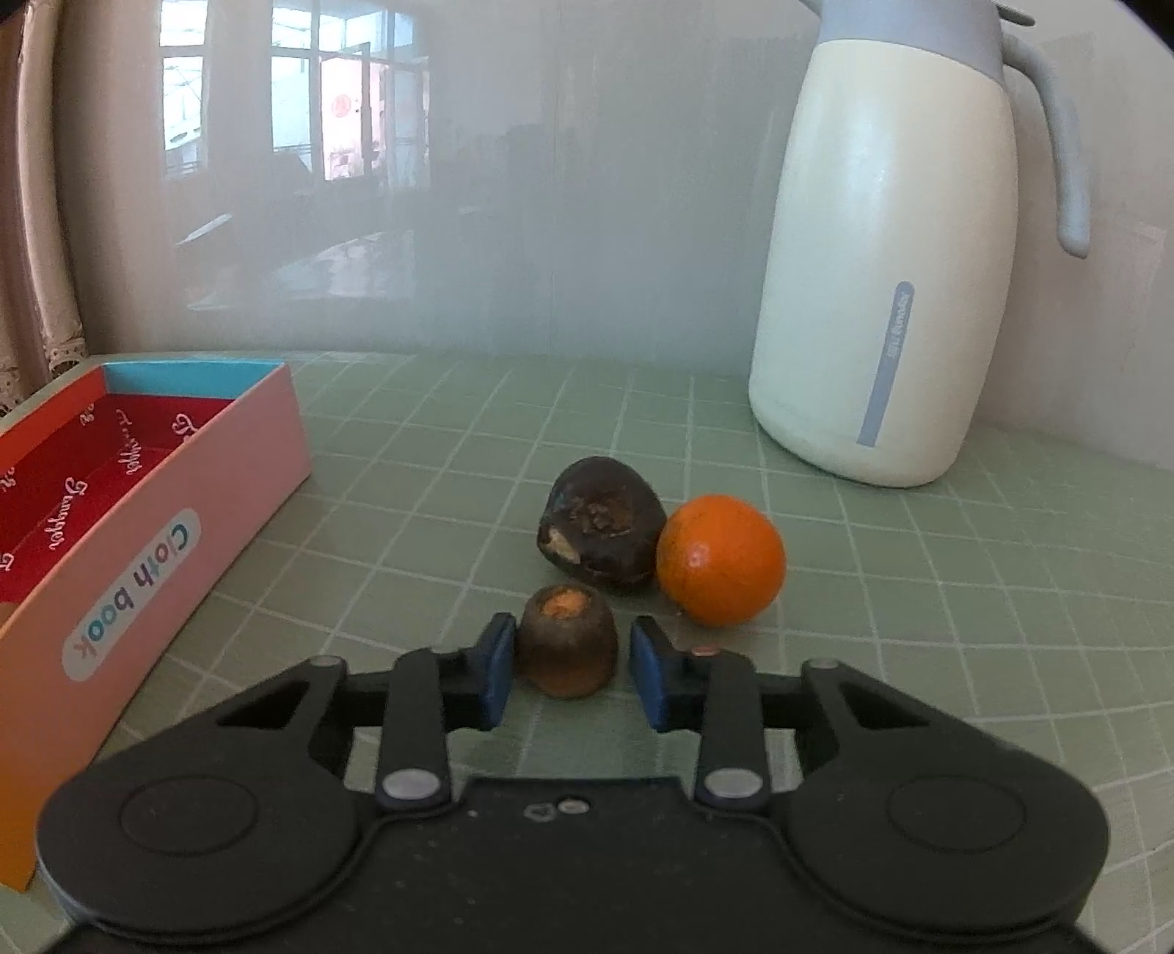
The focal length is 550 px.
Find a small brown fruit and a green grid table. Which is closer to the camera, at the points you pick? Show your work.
Small brown fruit: pixel (563, 646), depth ~ 14.9 cm
Green grid table: pixel (441, 478), depth ~ 25.4 cm
Comparison: 14.9 < 25.4
Answer: small brown fruit
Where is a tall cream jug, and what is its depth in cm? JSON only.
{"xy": [881, 294], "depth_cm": 19.9}
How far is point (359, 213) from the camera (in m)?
0.367
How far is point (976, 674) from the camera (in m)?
0.156
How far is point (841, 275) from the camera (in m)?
0.209
